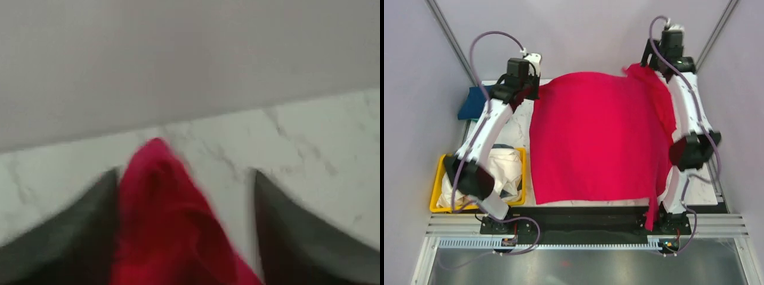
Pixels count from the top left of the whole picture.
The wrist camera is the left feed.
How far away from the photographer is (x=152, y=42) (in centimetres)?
55.8

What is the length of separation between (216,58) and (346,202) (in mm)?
263

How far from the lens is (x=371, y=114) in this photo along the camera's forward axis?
0.666m

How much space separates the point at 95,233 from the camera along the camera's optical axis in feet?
0.343

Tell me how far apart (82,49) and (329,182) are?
0.380 metres

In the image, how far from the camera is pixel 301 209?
0.107m

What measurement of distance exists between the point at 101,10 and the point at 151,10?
0.058 meters

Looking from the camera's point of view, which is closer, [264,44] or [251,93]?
[264,44]

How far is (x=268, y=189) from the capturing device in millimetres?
124

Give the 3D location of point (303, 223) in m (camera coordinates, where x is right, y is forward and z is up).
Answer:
(0.025, 0.098, -0.018)

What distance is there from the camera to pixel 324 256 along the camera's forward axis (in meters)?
0.080

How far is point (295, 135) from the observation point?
67.0cm

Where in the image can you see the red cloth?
(170, 278)

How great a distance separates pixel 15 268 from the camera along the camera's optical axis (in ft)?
0.241

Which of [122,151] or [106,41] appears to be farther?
[122,151]

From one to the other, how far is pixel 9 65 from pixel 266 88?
360 mm

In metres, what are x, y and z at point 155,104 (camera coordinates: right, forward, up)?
(-0.052, 0.675, 0.058)
